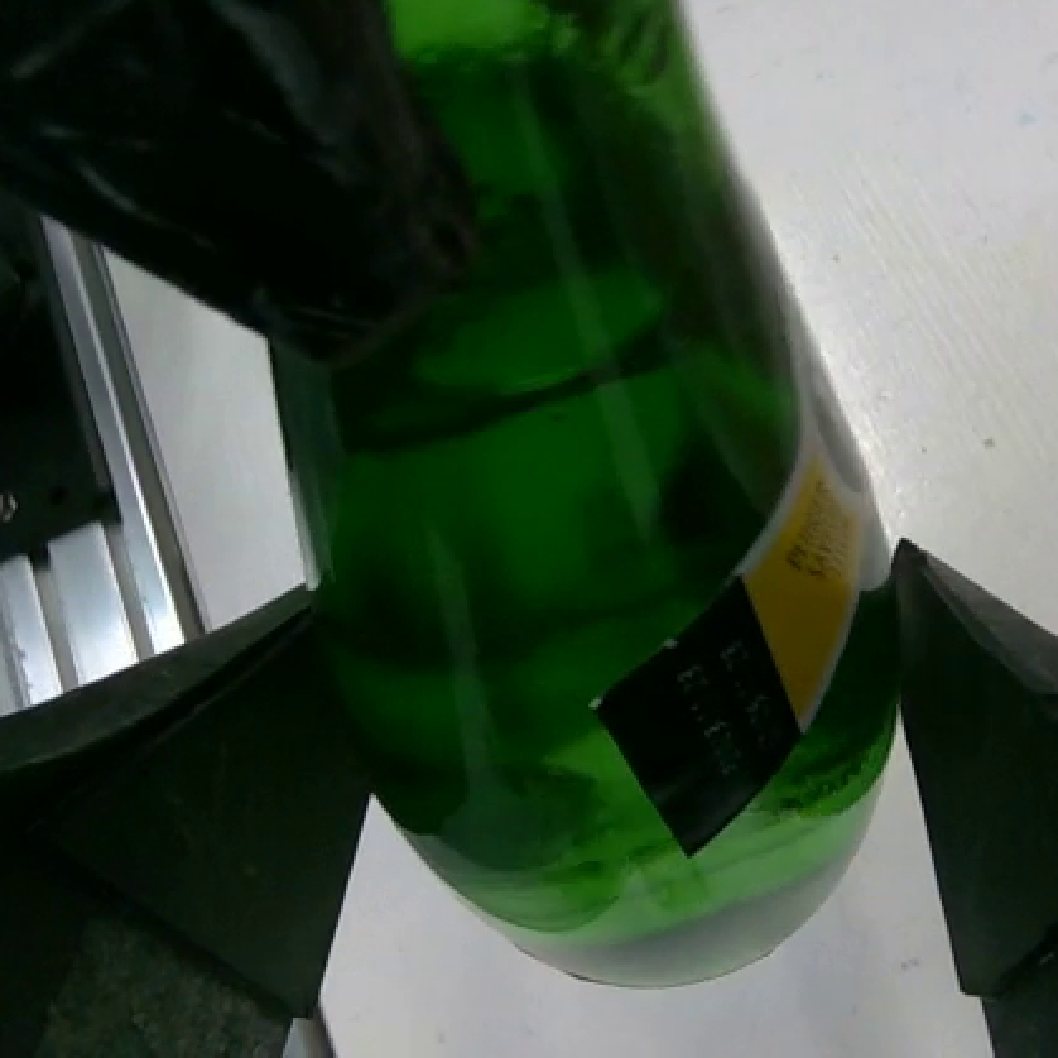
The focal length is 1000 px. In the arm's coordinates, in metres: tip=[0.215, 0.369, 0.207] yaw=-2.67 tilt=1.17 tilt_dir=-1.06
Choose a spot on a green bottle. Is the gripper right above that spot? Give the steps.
Green bottle: pixel (604, 604)
Where the gripper would land: (724, 667)
Gap right in the image: about 0.007 m (measured in the arm's xy plane; from this camera angle, the point appears left of the landing spot)
Gap up in the image: about -0.015 m (measured in the arm's xy plane; from this camera angle, the point appears above the landing spot)
Image right, in the arm's axes = (cos(yaw), sin(yaw)) = (cos(-2.67), sin(-2.67)) = (-0.891, -0.454)
Image up, in the arm's axes = (-sin(yaw), cos(yaw)) = (0.454, -0.891)
Move = gap right * image right + gap up * image up = 0.007 * (-0.891, -0.454) + (-0.015) * (0.454, -0.891) = (-0.013, 0.010) m
Goal = tip + move = (0.215, 0.369) + (-0.013, 0.010) = (0.202, 0.379) m
Length of the move = sqrt((-0.013)^2 + 0.010^2) = 0.016 m
Lined up (within 0.02 m)? 0.016 < 0.02, so yes
